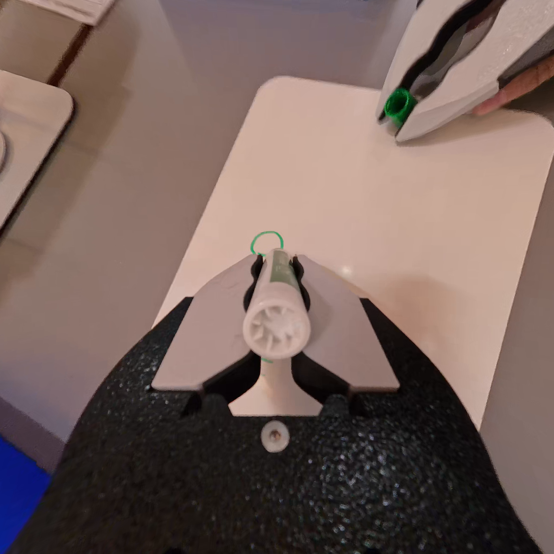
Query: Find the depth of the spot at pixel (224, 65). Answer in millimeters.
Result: approximately 229mm
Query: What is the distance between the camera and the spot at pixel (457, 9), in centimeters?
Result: approximately 13.2cm
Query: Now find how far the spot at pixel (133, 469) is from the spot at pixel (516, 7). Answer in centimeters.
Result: approximately 23.8cm
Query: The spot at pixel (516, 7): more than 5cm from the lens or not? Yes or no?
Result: yes
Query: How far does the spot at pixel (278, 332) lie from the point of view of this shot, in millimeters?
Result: approximately 64mm
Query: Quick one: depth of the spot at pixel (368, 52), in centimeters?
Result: approximately 20.3cm
